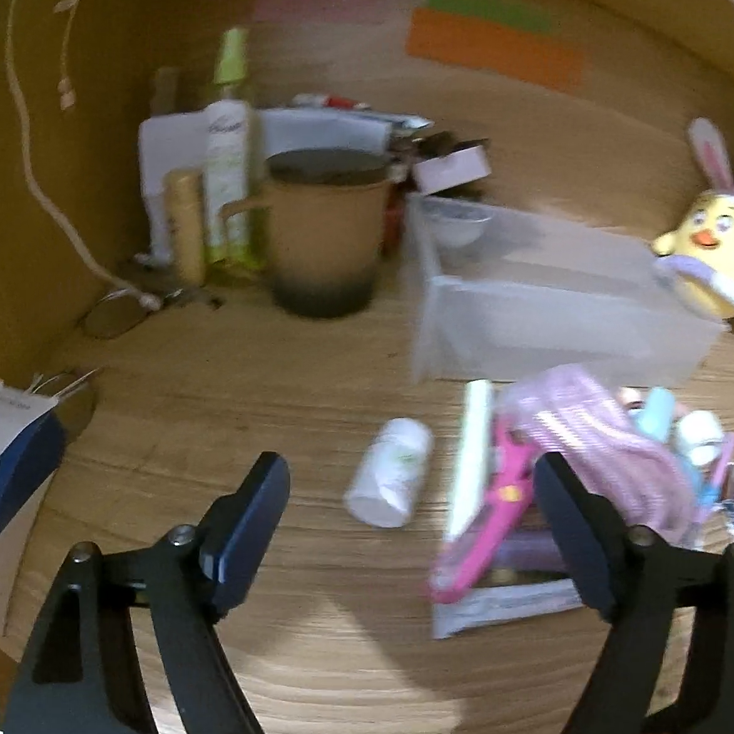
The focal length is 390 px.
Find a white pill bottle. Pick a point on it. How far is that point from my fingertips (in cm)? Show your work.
Where the fingertips would meet: pixel (410, 458), depth ≈ 13.1 cm
White pill bottle: pixel (390, 482), depth ≈ 15.7 cm
Forward = object depth − fingertip depth = 15.7 − 13.1 = 2.6 cm
Right of the fingertips ≈ -0.8 cm
Down from the fingertips ≈ 1.8 cm
Straight-line distance = √(forward² + right² + down²) = √(2.6² + (-0.8)² + 1.8²) = 3.3 cm
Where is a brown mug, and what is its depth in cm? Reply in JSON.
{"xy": [325, 234], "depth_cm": 23.9}
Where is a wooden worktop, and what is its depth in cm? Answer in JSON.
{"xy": [300, 391], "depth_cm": 22.8}
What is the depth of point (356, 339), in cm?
27.4
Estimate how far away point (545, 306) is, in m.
0.213
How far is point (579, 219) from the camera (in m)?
0.456
